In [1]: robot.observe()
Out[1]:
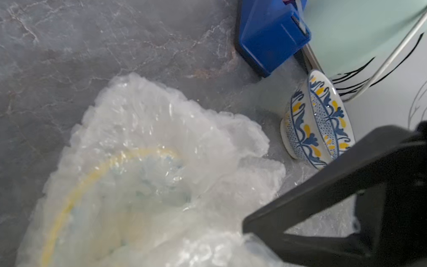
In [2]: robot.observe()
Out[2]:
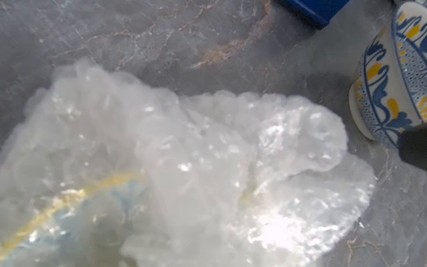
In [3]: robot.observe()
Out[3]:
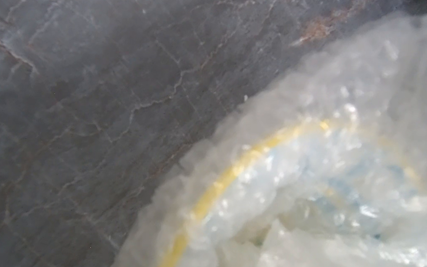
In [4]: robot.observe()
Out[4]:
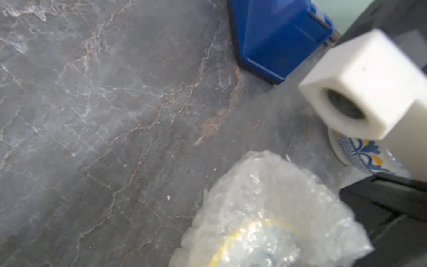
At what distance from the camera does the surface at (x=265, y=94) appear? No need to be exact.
28cm.

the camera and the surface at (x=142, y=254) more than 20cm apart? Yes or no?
No.

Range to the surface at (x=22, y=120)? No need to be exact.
12cm.

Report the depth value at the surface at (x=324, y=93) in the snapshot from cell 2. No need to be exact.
25cm.

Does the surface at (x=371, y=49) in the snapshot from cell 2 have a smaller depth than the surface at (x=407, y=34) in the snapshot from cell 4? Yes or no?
No.

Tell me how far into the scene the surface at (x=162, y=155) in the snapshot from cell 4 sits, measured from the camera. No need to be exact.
17cm.

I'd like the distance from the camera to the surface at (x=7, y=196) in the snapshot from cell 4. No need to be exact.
11cm.

